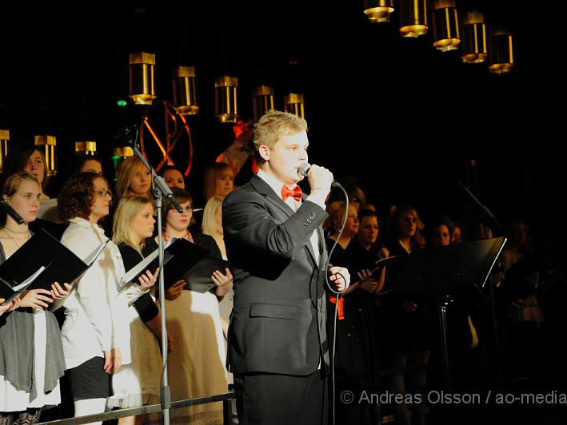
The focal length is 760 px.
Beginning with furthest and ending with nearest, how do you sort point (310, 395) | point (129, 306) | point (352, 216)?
point (352, 216)
point (129, 306)
point (310, 395)

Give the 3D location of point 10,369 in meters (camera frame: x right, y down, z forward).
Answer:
(-1.25, 0.72, 3.52)

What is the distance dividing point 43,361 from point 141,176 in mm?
1640

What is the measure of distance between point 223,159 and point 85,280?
5.66 metres

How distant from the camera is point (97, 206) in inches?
164

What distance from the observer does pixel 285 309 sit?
2633 mm

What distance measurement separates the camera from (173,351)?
14.4 ft

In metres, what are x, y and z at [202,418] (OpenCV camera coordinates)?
(-0.47, 1.20, 4.46)

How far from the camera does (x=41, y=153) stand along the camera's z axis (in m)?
4.92

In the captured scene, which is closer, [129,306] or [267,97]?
[129,306]

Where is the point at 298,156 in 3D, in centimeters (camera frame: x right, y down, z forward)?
(6, -21, 283)

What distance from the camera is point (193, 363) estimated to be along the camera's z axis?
4456 millimetres

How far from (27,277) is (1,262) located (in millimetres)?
344

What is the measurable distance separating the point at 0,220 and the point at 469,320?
392cm

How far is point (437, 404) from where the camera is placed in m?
5.86

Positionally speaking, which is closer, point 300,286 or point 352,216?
point 300,286

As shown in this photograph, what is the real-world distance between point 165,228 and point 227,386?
103cm

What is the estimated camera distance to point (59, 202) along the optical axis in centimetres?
419

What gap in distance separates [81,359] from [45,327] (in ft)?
1.00

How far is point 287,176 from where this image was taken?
282cm

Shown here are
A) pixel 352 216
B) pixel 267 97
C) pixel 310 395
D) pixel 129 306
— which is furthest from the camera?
pixel 267 97

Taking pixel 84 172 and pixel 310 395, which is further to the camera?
pixel 84 172

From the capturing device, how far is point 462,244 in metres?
4.10
